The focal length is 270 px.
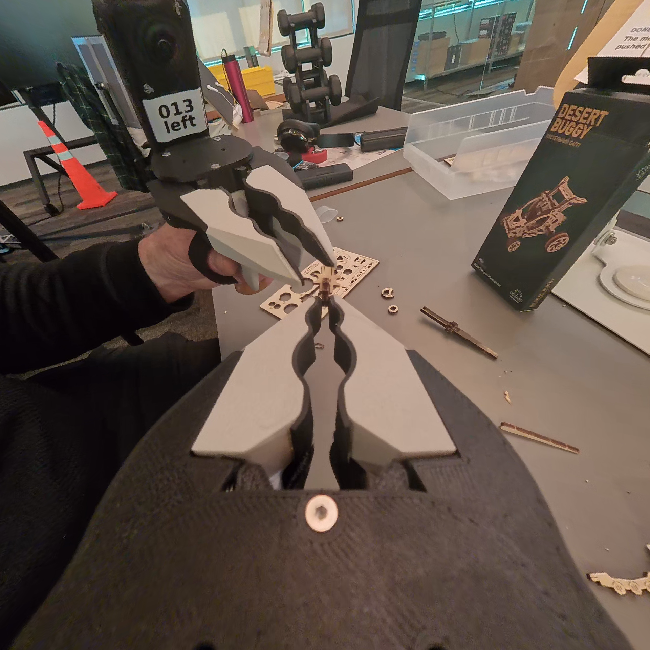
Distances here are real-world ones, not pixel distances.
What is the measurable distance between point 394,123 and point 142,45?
954 millimetres

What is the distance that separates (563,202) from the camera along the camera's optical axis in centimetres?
25.0

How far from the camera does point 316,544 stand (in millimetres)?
45

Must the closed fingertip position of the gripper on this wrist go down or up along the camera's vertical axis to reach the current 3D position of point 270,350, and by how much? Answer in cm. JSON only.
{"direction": "down", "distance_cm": 2.4}

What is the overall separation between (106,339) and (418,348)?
0.346m

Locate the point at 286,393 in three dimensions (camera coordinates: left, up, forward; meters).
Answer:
(0.011, -0.020, 0.079)

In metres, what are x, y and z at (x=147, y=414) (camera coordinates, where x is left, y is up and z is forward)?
(0.193, -0.098, 0.297)

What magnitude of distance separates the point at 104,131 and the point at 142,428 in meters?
2.079

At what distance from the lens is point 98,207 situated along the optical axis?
282.7cm

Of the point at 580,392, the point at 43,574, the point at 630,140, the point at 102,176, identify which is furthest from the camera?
the point at 102,176

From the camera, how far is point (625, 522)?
0.182 metres

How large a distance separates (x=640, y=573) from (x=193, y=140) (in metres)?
0.415

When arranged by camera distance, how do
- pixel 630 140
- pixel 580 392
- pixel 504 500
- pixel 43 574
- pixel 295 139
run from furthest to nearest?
pixel 295 139 → pixel 580 392 → pixel 630 140 → pixel 43 574 → pixel 504 500

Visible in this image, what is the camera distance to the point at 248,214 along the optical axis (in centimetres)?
20.6

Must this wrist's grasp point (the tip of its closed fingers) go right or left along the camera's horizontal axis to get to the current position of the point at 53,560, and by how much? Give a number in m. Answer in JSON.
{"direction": "left", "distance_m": 0.177}

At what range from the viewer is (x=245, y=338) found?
1.131ft

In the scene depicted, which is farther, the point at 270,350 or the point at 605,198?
the point at 605,198

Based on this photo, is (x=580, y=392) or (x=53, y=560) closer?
(x=53, y=560)

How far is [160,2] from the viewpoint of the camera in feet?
0.458

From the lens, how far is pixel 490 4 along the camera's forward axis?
12.617 ft

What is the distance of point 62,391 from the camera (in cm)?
32.4

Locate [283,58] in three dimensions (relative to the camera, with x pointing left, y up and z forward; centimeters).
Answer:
(14.2, 91.2, 93.4)

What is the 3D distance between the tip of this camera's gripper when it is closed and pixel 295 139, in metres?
0.715

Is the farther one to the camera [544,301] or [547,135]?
[544,301]

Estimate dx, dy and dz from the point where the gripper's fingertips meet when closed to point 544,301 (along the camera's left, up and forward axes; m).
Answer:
(-0.254, 0.012, 0.164)

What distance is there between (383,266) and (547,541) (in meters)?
0.379
